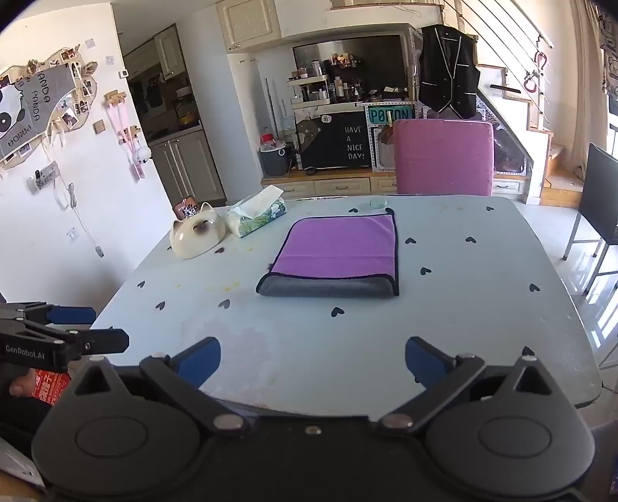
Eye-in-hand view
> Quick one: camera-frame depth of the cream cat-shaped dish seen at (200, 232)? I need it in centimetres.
76.5
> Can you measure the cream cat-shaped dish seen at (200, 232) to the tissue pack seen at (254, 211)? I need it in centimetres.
16.9
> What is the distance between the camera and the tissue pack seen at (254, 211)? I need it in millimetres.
822
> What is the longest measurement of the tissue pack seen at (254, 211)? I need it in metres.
0.179
